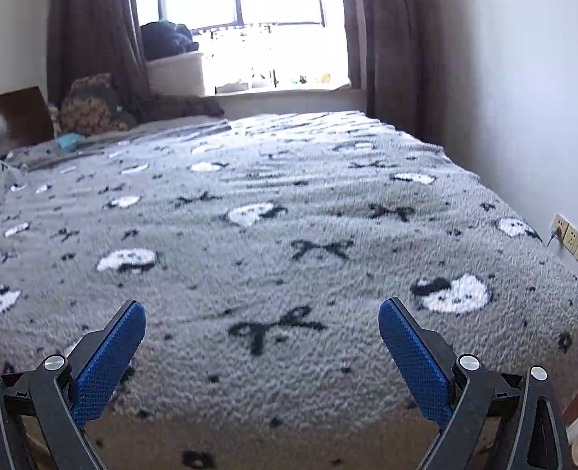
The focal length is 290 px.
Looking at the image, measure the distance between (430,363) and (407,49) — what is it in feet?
6.087

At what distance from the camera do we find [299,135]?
0.913 metres

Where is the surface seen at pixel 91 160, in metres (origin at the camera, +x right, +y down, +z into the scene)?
(-0.776, -0.292, 0.931)

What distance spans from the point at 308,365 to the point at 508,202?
144.1cm

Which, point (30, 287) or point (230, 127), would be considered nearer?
point (30, 287)

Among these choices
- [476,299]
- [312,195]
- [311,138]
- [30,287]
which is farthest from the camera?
[311,138]

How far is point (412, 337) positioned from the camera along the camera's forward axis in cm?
9.1

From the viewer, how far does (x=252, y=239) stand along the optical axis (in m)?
0.407

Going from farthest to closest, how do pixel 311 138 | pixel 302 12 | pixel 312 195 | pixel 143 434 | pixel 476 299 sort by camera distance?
pixel 302 12, pixel 311 138, pixel 312 195, pixel 476 299, pixel 143 434

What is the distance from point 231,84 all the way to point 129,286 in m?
1.817

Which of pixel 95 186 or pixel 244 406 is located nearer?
pixel 244 406

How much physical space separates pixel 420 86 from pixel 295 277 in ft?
5.682

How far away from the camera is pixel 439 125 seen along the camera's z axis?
5.398 feet

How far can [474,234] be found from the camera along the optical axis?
0.375 metres

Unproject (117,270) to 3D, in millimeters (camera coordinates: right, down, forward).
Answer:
(-235, 52, 348)

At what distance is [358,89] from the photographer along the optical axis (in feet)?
5.406

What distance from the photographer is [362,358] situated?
0.733ft

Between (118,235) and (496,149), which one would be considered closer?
(118,235)

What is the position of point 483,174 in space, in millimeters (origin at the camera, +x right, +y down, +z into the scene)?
(1079, -311, 1311)

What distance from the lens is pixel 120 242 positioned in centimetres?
41.2

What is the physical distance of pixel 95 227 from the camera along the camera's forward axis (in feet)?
1.527

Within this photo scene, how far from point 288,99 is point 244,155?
1.125 meters

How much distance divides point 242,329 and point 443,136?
1.876 meters
